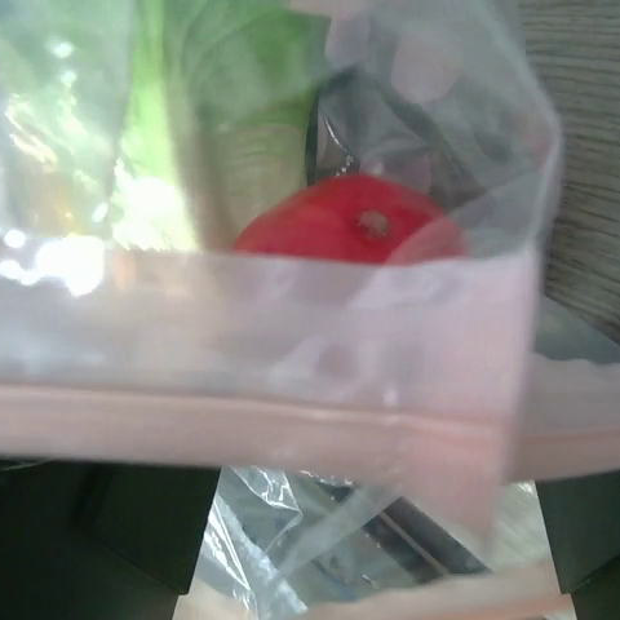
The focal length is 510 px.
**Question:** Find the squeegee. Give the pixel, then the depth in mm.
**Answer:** I can't spot any squeegee.

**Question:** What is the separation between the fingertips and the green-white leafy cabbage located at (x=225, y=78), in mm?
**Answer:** 106 millimetres

